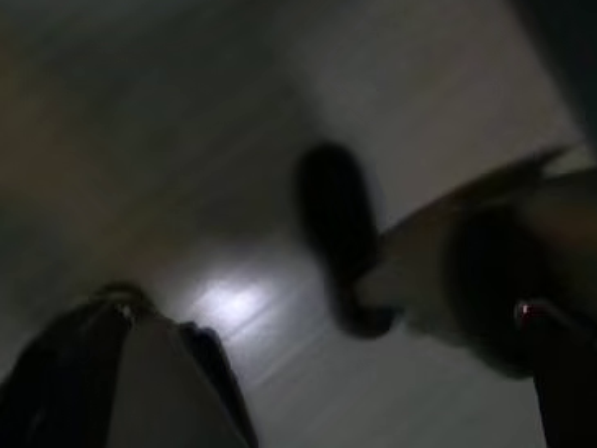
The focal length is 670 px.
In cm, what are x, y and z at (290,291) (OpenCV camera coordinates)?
(-0.8, 6.1, 59.6)

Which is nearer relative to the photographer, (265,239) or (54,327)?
(54,327)

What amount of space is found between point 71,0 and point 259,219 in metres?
0.234

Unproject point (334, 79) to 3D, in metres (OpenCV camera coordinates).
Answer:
(0.031, -0.125, 0.587)

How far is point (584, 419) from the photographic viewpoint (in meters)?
0.090

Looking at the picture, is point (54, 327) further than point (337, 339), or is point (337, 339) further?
point (337, 339)

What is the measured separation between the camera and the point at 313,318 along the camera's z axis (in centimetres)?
60.4

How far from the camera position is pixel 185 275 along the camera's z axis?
1.880 feet

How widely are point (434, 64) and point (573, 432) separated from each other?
549 mm

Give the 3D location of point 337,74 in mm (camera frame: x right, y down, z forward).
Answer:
(34, -129, 587)

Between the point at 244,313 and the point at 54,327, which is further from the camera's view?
the point at 244,313

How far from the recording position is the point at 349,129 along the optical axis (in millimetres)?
596

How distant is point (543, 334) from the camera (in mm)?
105

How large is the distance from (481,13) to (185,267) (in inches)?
13.75

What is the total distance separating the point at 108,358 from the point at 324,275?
1.665 ft

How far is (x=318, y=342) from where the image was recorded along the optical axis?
0.608m

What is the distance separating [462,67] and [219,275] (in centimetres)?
28.8

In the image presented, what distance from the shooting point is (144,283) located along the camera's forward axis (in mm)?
565

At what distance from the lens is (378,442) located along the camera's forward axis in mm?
626

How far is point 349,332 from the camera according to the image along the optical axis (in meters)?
0.614

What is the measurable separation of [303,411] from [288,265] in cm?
13.7
